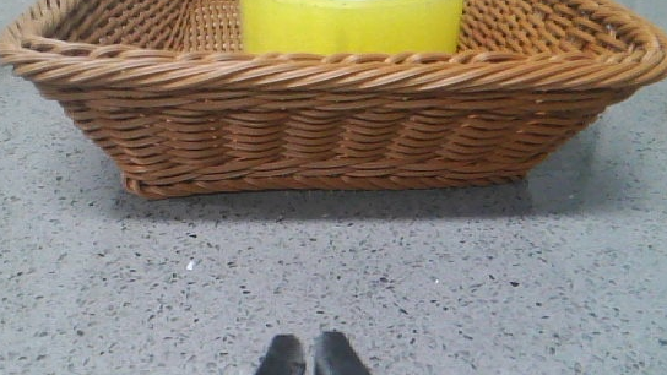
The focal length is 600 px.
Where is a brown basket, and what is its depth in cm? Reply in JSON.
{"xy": [381, 132], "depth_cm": 22.3}
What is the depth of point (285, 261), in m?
0.218
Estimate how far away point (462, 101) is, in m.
0.207
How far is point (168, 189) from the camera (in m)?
0.246
